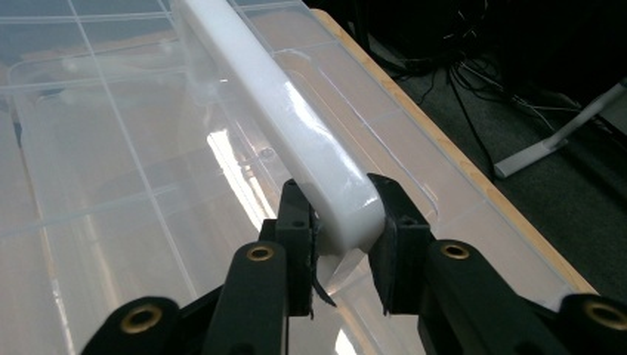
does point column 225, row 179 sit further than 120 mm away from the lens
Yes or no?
yes
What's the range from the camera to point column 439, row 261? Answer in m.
0.066 m
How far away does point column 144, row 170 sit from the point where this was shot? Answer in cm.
29.3 cm
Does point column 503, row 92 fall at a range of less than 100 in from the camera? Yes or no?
yes
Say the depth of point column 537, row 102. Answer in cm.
161.2 cm
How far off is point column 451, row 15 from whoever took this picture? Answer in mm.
1373 mm
